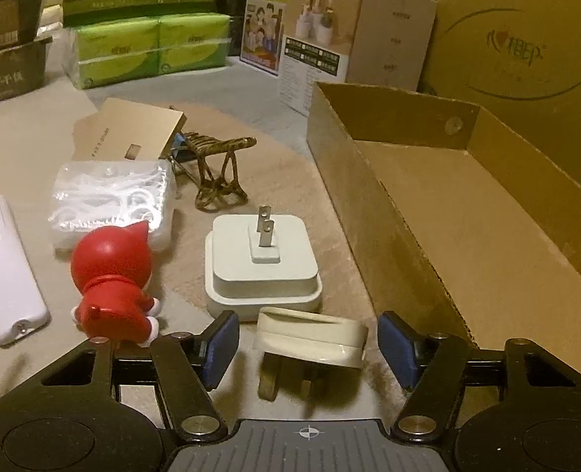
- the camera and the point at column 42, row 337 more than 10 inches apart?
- no
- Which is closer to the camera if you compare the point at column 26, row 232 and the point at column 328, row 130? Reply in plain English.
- The nearer one is the point at column 26, row 232.
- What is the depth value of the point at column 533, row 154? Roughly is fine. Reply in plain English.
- 12 inches, roughly.
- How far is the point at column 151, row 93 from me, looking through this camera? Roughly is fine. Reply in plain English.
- Its depth is about 18 inches.
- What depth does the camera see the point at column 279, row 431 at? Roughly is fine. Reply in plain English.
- Maybe 2 inches.
